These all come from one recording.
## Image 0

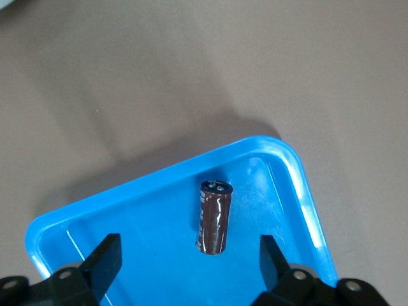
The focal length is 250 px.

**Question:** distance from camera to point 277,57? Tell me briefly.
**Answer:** Looks like 8.1 inches.

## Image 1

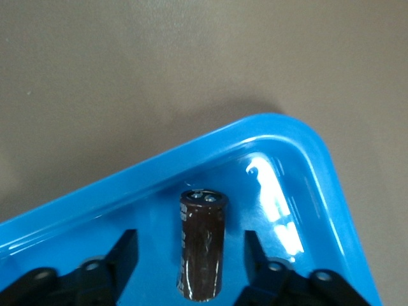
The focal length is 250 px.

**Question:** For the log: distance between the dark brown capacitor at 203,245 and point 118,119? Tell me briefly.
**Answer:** Around 3.7 inches.

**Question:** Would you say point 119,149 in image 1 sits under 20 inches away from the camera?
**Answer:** Yep

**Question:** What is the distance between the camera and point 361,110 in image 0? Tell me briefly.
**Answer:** Depth: 8.4 inches.

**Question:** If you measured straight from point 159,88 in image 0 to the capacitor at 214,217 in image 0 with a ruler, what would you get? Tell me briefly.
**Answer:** About 4.8 inches, straight-line.

